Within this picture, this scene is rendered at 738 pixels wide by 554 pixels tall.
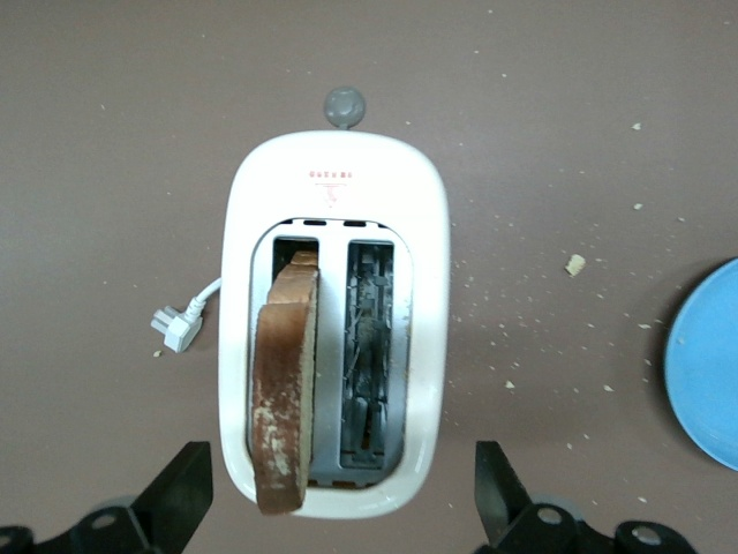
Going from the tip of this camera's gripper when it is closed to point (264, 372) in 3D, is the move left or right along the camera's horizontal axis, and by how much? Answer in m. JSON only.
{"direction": "left", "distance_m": 0.032}

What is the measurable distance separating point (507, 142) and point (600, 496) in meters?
0.333

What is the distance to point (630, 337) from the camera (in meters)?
0.398

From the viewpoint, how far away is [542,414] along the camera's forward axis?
1.329 feet

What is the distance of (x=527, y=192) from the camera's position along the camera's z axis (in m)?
0.394

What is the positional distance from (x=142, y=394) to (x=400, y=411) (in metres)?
0.288

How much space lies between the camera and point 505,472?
12.5cm

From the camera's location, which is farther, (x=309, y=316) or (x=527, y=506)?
(x=309, y=316)

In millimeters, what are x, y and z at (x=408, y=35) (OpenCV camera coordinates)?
(32, -217, 390)

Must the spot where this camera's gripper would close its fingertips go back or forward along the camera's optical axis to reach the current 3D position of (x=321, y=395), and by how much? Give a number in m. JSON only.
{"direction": "forward", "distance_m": 0.089}

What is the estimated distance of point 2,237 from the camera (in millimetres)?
412

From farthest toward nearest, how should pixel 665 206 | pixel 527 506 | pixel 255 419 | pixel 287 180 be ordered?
1. pixel 665 206
2. pixel 287 180
3. pixel 255 419
4. pixel 527 506

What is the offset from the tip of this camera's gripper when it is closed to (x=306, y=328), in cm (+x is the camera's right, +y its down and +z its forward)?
(-1.8, -4.3, 2.5)

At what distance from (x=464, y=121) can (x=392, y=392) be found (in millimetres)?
258

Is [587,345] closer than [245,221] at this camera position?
No

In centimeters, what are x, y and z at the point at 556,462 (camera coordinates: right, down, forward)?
(16.8, 16.6, 40.7)

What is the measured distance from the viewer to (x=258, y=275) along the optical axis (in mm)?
248

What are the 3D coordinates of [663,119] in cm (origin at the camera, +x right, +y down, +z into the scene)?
(25.4, -14.2, 38.6)

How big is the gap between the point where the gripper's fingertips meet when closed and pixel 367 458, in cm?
10.4

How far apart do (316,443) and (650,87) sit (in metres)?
0.401

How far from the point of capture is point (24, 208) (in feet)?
1.345

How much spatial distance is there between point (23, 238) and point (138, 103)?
0.545 feet

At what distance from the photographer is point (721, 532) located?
0.405 meters

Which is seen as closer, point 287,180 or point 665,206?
point 287,180

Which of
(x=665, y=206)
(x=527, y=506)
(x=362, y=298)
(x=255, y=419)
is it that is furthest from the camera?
(x=665, y=206)

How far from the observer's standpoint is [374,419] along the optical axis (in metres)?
0.263

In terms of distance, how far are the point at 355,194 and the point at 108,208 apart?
0.944 feet
